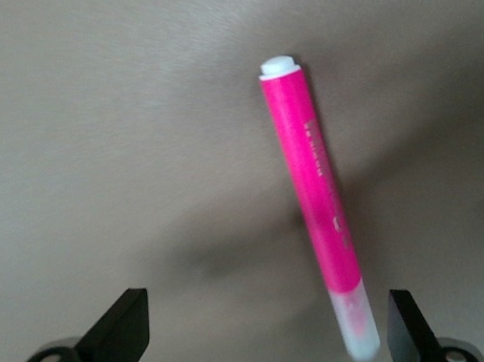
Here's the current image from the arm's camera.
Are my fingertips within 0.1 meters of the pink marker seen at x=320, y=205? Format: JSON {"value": true}
